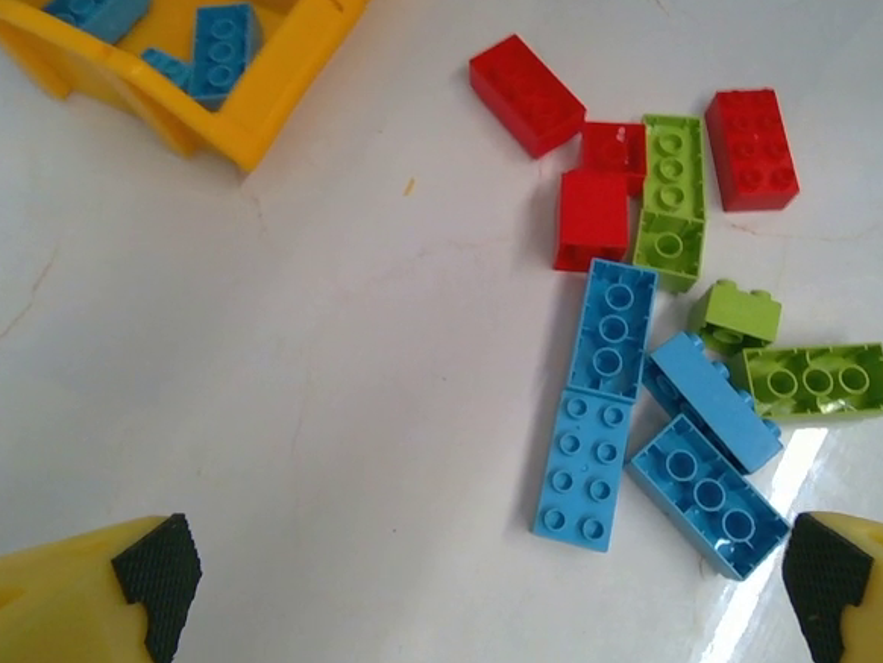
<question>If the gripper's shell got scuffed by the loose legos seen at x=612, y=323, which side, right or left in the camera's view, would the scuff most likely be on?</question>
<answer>Right.</answer>
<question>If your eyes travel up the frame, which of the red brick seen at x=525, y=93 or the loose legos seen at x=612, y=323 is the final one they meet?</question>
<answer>The red brick.</answer>
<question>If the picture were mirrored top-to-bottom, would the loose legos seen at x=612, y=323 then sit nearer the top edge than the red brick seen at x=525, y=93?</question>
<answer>Yes.</answer>
